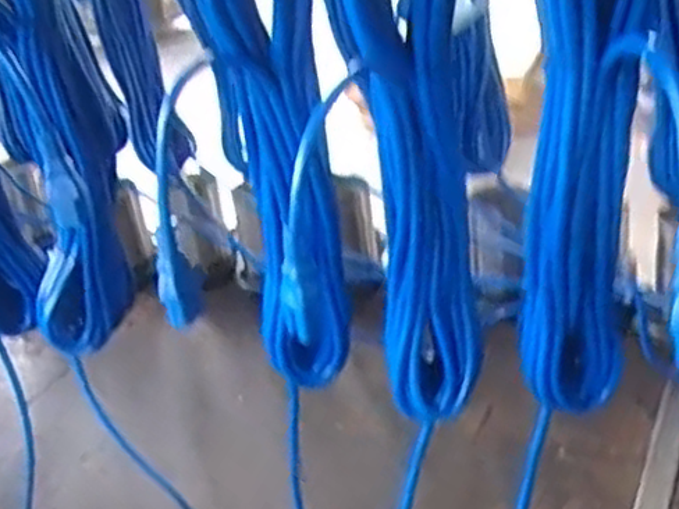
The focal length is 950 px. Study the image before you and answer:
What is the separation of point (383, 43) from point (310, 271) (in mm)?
194

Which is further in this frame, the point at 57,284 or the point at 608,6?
the point at 57,284

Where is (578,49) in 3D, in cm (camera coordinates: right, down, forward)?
(11.9, -10.3, 47.4)

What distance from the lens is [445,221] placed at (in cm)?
60.5

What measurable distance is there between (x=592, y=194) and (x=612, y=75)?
0.072 metres

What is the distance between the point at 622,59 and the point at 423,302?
0.712ft

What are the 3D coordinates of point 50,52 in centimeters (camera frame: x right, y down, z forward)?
(-21.6, -15.1, 70.3)

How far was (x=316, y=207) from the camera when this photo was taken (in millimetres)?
641

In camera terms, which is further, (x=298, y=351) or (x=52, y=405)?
(x=52, y=405)

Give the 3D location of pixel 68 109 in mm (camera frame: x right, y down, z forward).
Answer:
(-209, -112, 727)

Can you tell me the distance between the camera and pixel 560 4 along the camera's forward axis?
0.458m

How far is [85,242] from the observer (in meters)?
0.752

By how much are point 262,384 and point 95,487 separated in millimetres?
257

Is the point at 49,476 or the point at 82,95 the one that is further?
the point at 49,476

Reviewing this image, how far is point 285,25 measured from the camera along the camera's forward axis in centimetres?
57.0

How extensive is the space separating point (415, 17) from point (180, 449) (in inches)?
33.74

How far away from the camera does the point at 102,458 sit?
1.197m

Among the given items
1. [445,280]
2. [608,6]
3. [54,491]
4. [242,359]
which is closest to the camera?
[608,6]

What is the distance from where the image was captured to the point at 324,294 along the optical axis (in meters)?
0.683

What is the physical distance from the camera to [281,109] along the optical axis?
59.7 cm

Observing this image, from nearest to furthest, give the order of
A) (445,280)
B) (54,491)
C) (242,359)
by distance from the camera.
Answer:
1. (445,280)
2. (54,491)
3. (242,359)

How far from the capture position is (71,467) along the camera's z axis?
1201 millimetres

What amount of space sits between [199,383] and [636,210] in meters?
0.628
